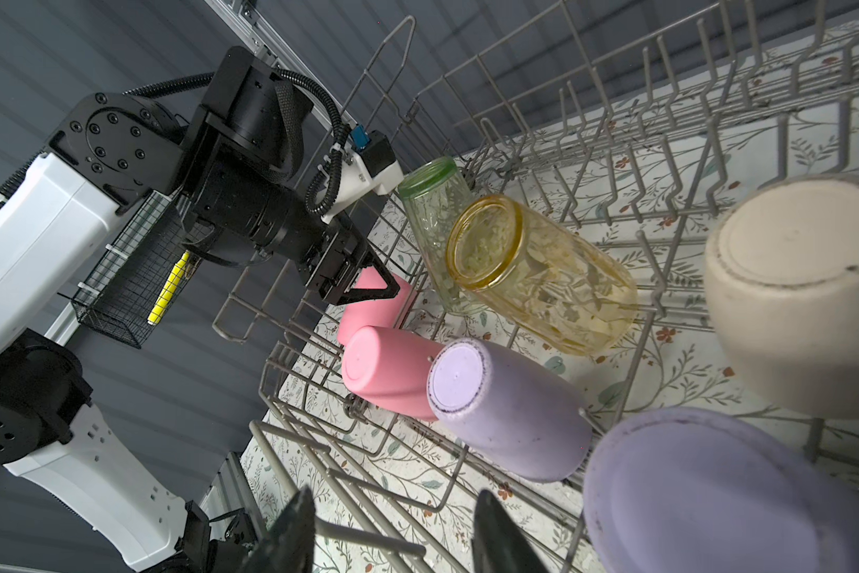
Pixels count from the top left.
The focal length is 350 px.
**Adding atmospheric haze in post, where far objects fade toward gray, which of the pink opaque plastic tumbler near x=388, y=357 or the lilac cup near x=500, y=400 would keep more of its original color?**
the lilac cup

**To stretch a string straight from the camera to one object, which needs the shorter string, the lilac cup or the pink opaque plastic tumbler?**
the lilac cup

